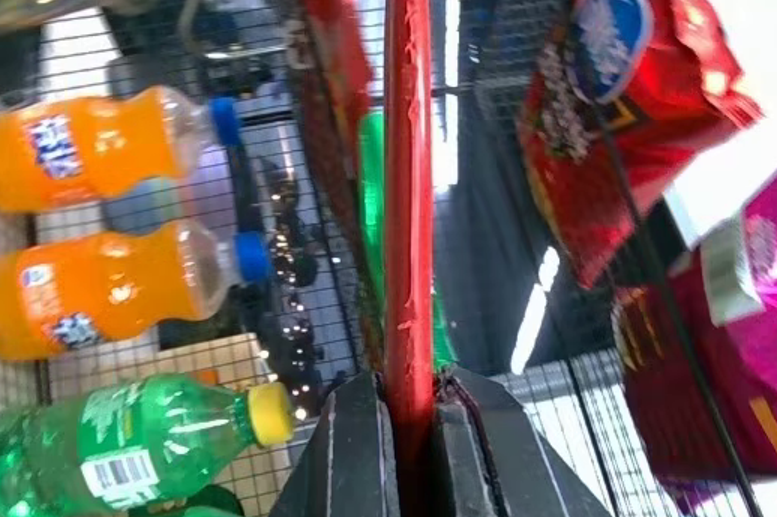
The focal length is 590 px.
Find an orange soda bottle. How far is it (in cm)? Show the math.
Pixel: (44, 156)
Endpoints: (94, 98), (114, 195)
Size in pixels = sqrt((114 - 94)^2 + (195 - 98)^2) = 99 px
Physical size: about 5.7 cm
Depth = focal length * physical size / size in pixels = 590 * 5.7 / 99 = 34.0 cm
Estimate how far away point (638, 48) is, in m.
0.26
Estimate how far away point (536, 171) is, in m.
0.36
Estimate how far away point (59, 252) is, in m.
0.31
